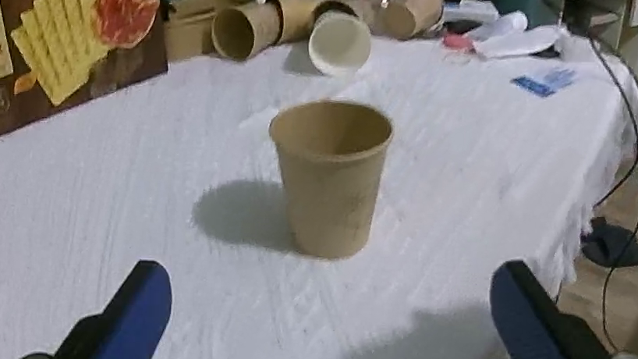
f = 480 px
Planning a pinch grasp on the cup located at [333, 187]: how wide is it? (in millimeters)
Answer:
61
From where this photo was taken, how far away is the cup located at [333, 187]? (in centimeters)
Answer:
26.9
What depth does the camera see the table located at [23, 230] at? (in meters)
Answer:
0.314
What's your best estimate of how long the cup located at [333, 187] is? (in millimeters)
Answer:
103
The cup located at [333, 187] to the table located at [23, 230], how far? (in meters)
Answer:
0.248
